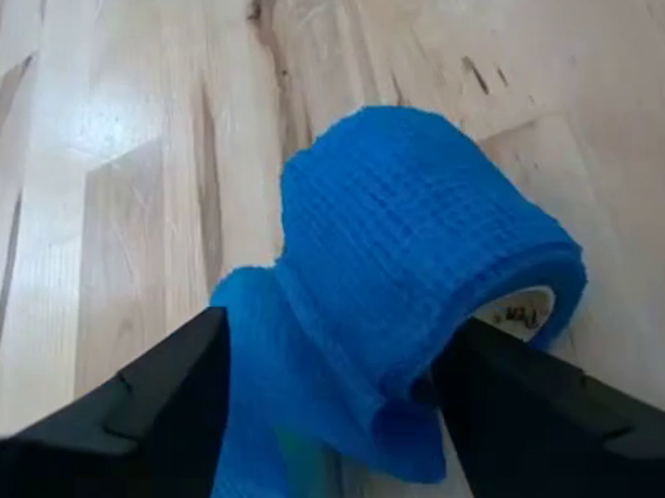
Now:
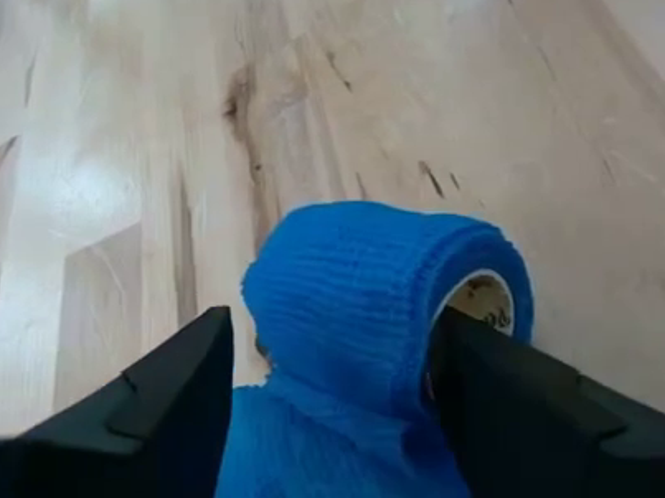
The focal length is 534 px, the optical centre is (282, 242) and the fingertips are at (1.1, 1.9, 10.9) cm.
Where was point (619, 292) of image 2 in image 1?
out of view
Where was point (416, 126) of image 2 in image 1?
[460, 18]
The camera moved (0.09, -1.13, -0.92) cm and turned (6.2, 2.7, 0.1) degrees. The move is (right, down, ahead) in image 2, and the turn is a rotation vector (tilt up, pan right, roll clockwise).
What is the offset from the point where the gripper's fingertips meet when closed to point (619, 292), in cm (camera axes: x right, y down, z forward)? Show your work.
Same point in image 1: out of view, so can't triangulate
Estimated depth ≈ 12.8 cm
Right of the camera = (x - centre x) · depth / focal length = (619 - 282) · 12.8 / 534 = 8.1 cm
Down from the camera = (y - centre y) · depth / focal length = (292 - 242) · 12.8 / 534 = 1.2 cm
Offset = (right, down, depth) - fingertips = (8.1, 1.2, 12.8) - (1.1, 1.9, 10.9) = (7.0, -0.7, 1.9) cm
If I closed now, would that point be between the fingertips? no
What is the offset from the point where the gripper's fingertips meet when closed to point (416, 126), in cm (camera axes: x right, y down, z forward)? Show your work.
Same point in image 1: (460, 18)
Lens distortion: small
Corrected for the turn = (460, 18) rotated by (-6.2, -2.7, -0.1) degrees = (426, 86)
Disparity in y = 86 - 126 = -40 px
Pixels from centre = 86 - 242 = -156 px
Depth = (focal length · move down - pixels from centre · move ahead) / disparity = (534 · (-1.13) - (-156) · (-0.92)) / (-40) = (-603.42 - 143.52) / (-40) = -746.94 / (-40) = 18.7 cm
Right of the camera = (x - centre x) · depth / focal length = (416 - 282) · 18.7 / 534 = 4.7 cm
Down from the camera = (y - centre y) · depth / focal length = (126 - 242) · 18.7 / 534 = -4.1 cm
Offset = (right, down, depth) - fingertips = (4.7, -4.1, 18.7) - (1.1, 1.9, 10.9) = (3.6, -6.0, 7.8) cm
If I closed now, would that point be between the fingertips? no
